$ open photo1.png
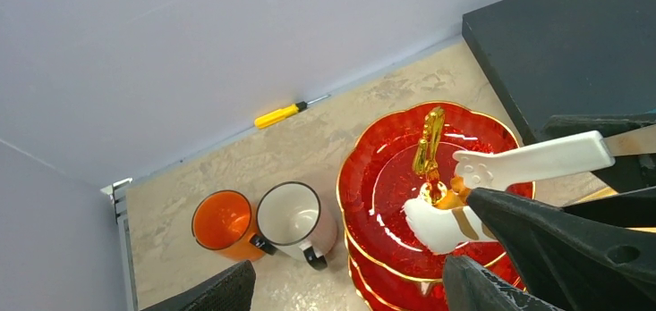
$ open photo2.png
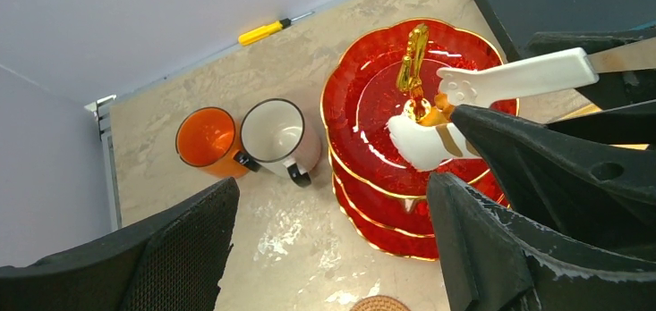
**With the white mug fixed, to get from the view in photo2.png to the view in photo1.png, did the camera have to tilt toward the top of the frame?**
yes

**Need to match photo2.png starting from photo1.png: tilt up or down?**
down

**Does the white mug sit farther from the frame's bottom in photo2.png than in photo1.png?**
yes

